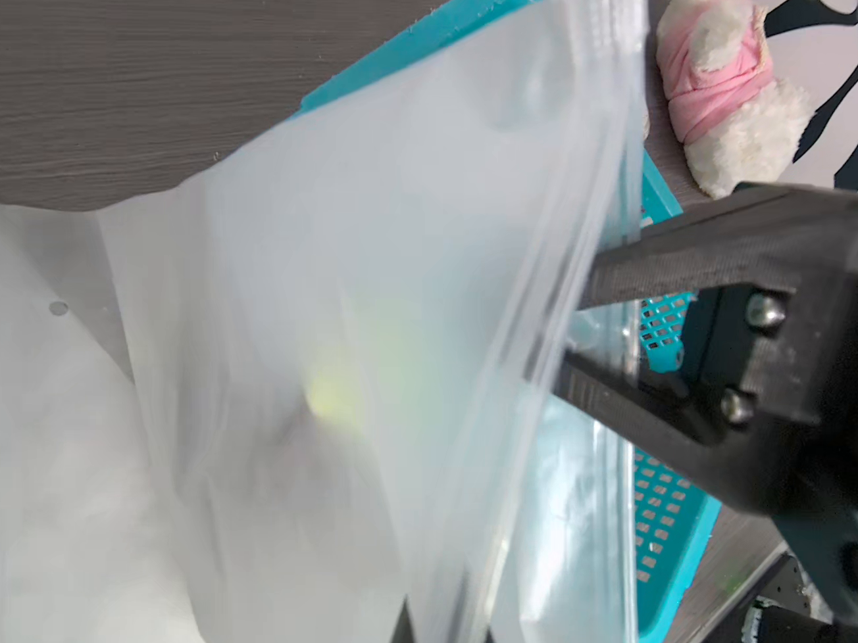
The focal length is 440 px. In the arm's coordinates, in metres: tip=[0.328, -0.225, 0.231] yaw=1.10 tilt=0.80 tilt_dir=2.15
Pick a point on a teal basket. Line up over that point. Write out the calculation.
Teal basket: pixel (678, 511)
Where the gripper would land: (283, 491)
Error right in the picture ≈ 0.255 m
Error up in the picture ≈ -0.017 m
Picture right, in the arm's axes = (cos(yaw), sin(yaw)) = (cos(1.10), sin(1.10)) = (0.454, 0.891)
Picture up, in the arm's axes = (-sin(yaw), cos(yaw)) = (-0.891, 0.454)
Move = error right · picture right + error up · picture up = 0.255 · (0.454, 0.891) + (-0.017) · (-0.891, 0.454) = (0.131, 0.219) m
Target = tip + move = (0.328, -0.225) + (0.131, 0.219) = (0.459, -0.006) m
Length of the move = √(0.131² + 0.219²) = 0.255 m
Lined up before the move (within 0.02 m)? 0.255 ≥ 0.02, so no
